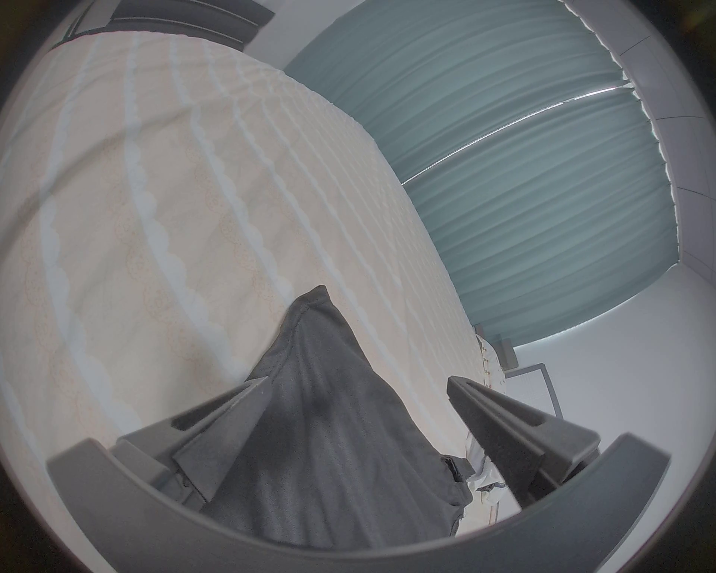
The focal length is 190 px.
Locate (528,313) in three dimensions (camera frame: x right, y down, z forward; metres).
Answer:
(1.451, 0.233, 1.316)

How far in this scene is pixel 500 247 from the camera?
1.195m

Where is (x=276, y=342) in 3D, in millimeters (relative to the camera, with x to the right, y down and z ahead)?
(-62, 43, 139)

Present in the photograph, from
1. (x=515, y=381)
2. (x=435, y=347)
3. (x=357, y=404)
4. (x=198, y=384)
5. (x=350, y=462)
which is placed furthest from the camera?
(x=515, y=381)

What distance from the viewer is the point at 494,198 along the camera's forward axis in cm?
107.1

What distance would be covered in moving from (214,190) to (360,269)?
0.210m

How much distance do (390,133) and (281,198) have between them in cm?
137.1

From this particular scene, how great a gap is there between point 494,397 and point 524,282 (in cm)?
169.9

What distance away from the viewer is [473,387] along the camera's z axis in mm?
73

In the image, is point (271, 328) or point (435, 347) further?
point (435, 347)

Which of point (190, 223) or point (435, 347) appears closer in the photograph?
point (190, 223)

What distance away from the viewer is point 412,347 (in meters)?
0.334

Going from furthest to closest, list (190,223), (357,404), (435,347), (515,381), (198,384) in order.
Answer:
1. (515,381)
2. (435,347)
3. (357,404)
4. (190,223)
5. (198,384)

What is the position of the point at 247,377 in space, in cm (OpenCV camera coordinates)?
(-7.7, 6.3, 11.6)

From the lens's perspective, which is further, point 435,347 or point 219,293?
point 435,347

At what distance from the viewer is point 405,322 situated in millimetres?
346

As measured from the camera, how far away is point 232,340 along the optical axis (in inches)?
4.65

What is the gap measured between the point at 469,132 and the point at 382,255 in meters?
1.290

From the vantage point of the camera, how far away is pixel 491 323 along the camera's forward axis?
149.1 centimetres

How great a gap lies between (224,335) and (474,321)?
1831 millimetres

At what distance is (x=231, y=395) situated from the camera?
2.67 inches

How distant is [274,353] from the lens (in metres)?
0.131

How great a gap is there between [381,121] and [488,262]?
1.277m
